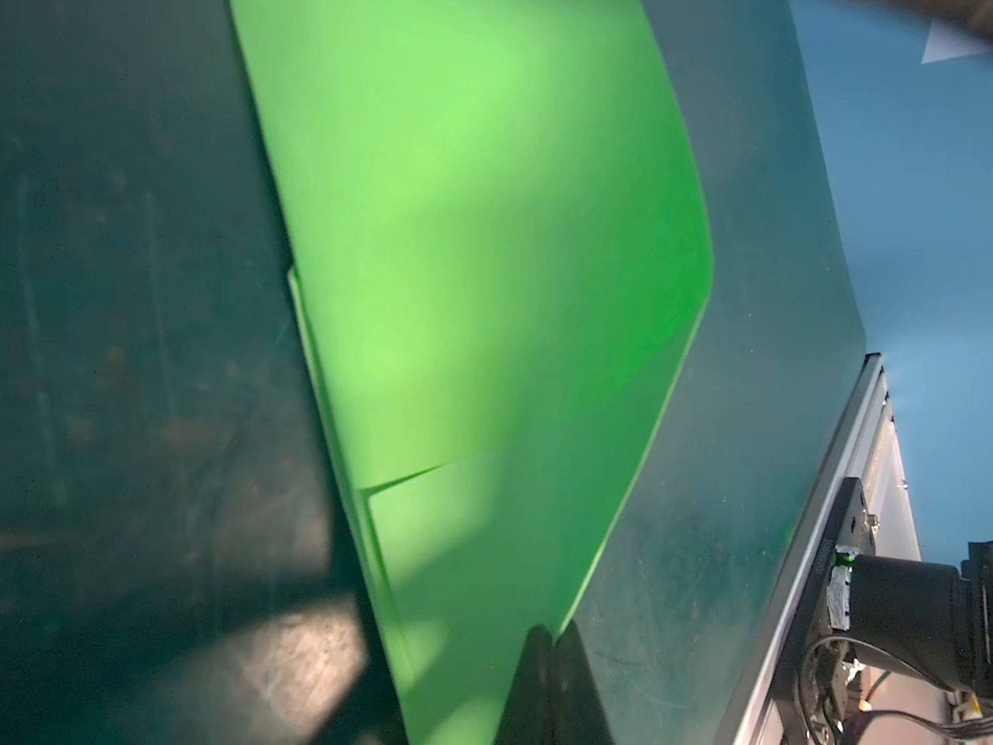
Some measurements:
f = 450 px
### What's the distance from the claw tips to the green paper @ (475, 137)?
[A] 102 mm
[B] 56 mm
A

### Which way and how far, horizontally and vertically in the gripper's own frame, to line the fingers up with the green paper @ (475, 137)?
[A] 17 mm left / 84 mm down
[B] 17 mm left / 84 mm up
B

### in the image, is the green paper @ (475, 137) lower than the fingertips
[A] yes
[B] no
B

